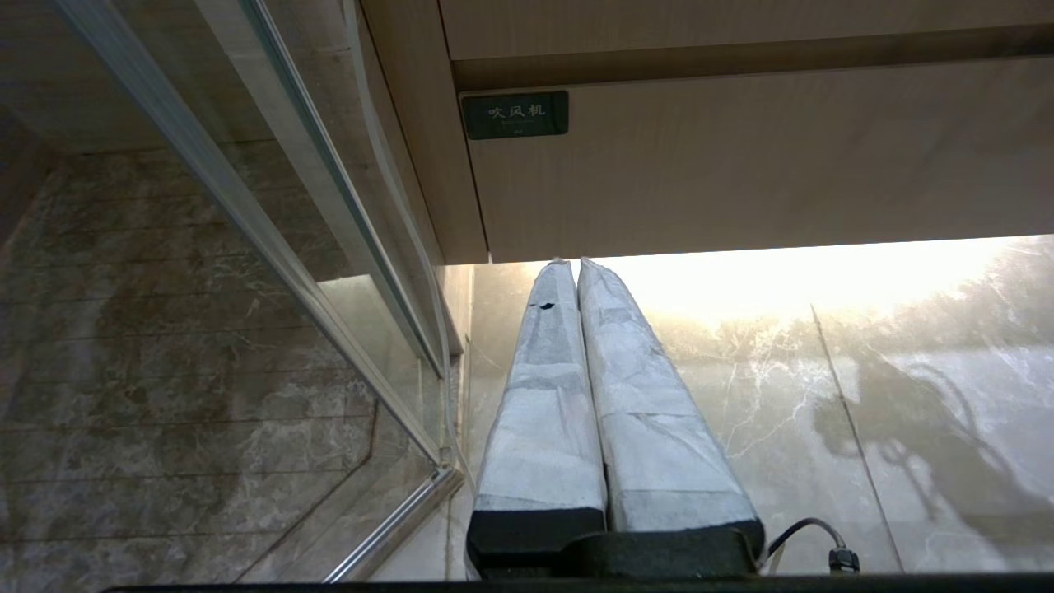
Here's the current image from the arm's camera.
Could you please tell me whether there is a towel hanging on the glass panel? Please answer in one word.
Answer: No
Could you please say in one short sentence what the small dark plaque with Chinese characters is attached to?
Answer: The plaque is on the wooden cabinet front.
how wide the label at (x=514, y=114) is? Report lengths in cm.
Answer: 4cm.
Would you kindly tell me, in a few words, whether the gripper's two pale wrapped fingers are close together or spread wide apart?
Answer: Close together
